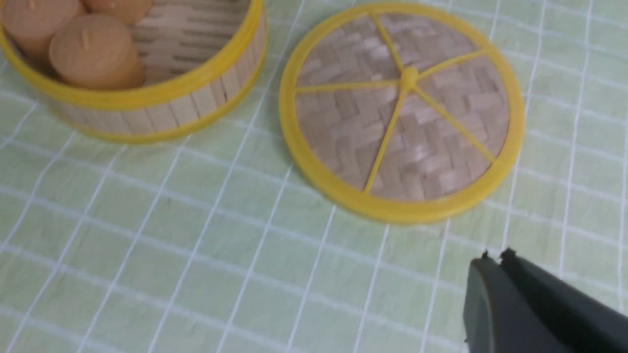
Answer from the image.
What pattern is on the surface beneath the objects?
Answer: A grid of white lines
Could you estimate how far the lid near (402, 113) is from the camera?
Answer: 15.5 inches.
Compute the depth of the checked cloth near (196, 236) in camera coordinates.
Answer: 14.8 inches.
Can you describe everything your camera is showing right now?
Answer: I see a round woven lid with a yellow rim and yellow strips lying on a pale green surface with a grid of white lines. At the upper left is a woven basket with a yellow rim, holding some rounded brownish-orange items. Part of my dark gripper shows at the lower right.
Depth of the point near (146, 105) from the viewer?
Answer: 13.9 inches.
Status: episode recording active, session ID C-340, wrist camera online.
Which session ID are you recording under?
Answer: I'm recording under session ID C-340.
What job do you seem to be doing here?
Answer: I seem to be handling the basket's lid, perhaps to put it on the basket, though the photo doesn't make that certain.
